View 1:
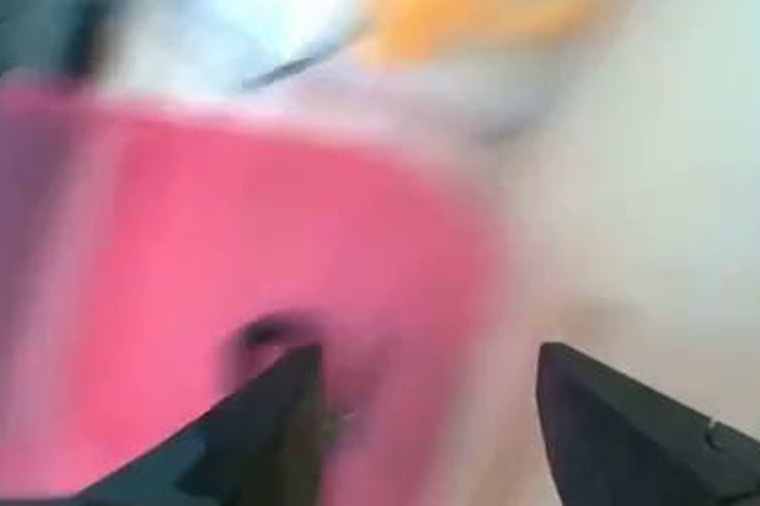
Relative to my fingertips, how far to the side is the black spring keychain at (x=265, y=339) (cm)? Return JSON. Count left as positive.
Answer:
{"left_cm": 5.9}
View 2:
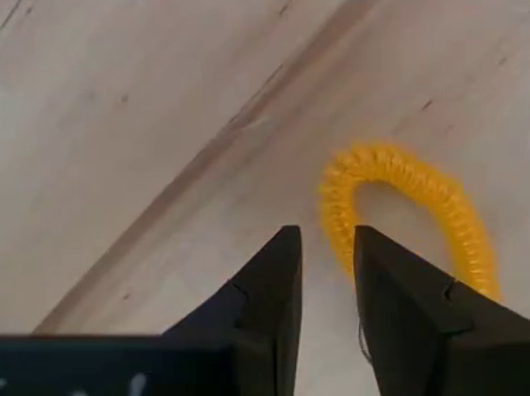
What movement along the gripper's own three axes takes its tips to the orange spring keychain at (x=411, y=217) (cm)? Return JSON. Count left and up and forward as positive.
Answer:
{"left_cm": -2.3, "up_cm": 0.2, "forward_cm": 1.4}
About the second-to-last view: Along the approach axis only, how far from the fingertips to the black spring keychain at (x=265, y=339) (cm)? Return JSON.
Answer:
{"value_cm": 15.6}
